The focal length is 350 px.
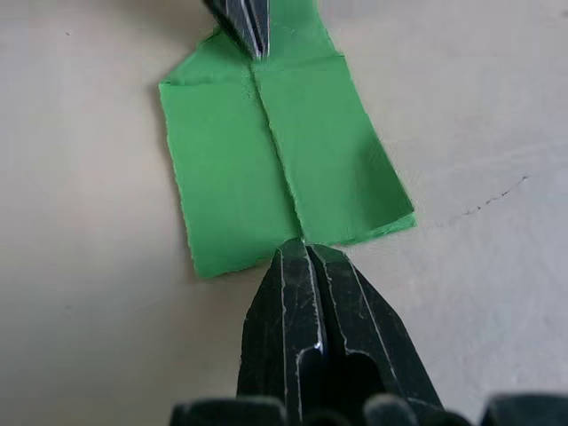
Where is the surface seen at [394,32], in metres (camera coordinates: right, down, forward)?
(0.044, -0.071, 0.138)

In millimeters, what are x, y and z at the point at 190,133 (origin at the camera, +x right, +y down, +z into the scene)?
(-32, -27, 120)

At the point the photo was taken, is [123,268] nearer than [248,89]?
Yes

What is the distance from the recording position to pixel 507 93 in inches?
5.05

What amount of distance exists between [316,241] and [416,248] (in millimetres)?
30

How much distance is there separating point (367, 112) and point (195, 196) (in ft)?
0.217

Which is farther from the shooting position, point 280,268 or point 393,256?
point 393,256

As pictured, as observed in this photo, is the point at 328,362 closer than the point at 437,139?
Yes

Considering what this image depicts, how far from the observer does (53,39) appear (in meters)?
0.135

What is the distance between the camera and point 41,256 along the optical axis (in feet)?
0.335

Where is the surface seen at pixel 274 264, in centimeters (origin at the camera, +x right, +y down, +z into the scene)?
(-0.2, 1.2, 8.0)

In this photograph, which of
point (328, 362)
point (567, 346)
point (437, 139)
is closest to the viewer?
point (328, 362)

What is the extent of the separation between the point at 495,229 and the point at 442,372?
0.153ft

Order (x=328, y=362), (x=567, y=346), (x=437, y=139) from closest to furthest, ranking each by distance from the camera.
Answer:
(x=328, y=362)
(x=567, y=346)
(x=437, y=139)

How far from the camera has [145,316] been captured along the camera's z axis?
95mm

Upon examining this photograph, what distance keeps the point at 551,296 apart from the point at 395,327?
0.067m

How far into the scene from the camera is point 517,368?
0.090 meters

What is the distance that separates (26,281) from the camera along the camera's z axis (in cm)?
9.9

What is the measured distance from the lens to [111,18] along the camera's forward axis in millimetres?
140

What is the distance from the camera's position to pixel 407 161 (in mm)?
115

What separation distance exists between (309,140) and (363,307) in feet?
0.225

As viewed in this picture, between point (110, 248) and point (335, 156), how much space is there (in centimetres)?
7.7

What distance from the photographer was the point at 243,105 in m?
0.126
